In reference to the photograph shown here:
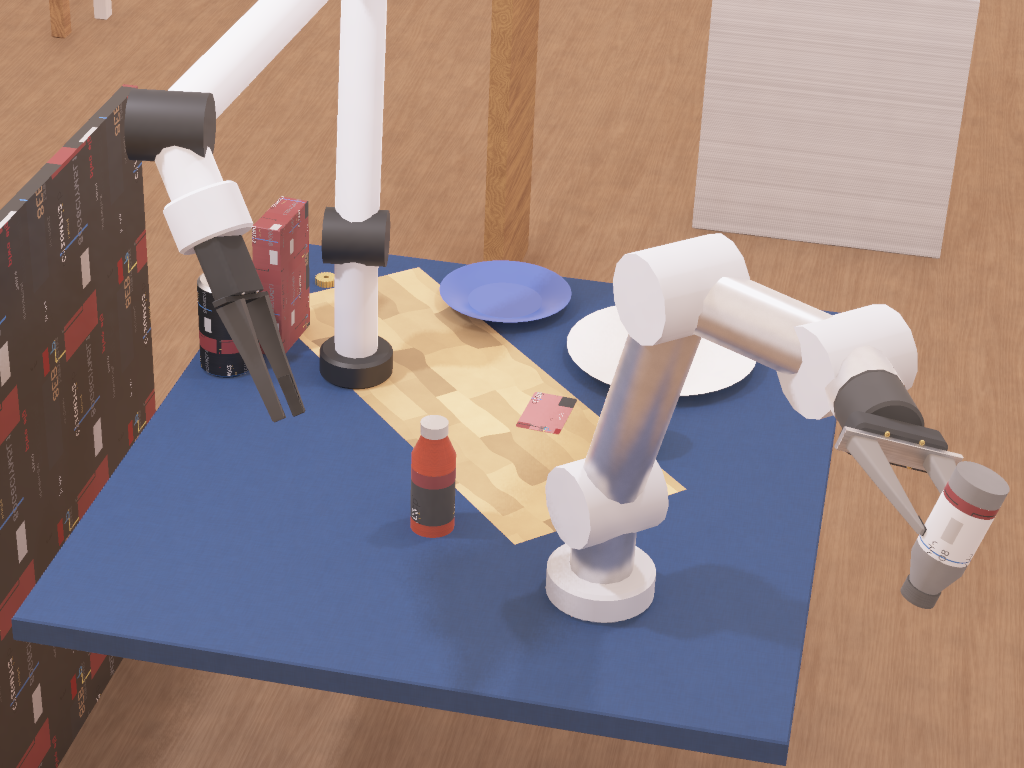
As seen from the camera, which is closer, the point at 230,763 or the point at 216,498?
the point at 216,498

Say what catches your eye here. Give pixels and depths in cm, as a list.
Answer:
- card (546, 413): 253.1 cm
- plate (505, 291): 279.0 cm

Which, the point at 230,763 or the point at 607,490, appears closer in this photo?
the point at 607,490

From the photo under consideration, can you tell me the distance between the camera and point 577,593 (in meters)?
2.164

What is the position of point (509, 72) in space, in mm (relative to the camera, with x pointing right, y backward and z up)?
(-5, -3840, 566)

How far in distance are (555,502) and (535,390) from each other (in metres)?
0.434

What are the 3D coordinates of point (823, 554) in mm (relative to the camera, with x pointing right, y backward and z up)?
(503, -3411, -275)

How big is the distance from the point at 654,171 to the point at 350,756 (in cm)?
206.2

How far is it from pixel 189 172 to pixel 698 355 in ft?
2.909

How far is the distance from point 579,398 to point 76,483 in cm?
72.1

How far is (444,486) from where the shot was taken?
7.443 ft

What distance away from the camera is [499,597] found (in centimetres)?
220.8

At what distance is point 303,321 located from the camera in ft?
8.768

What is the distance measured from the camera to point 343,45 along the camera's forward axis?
7.995 ft

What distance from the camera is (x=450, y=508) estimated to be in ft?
7.515

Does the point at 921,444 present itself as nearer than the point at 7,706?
Yes

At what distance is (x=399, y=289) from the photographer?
9.160ft

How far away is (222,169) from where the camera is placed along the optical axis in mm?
4592
